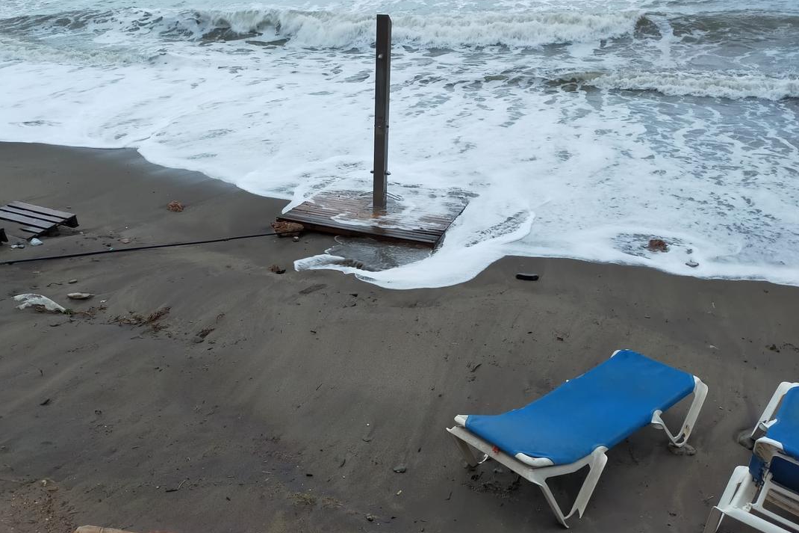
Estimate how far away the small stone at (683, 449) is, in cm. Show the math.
Edges: (668, 448), (695, 449)
Actual size ≈ 15.9 cm
Size in the image = √((695 − 668)² + (449 − 448)²) = 27 px
Focal length ≈ 650 px
Distance = focal length × actual size / size in the image = 650 × 15.9 / 27 = 382.8 cm
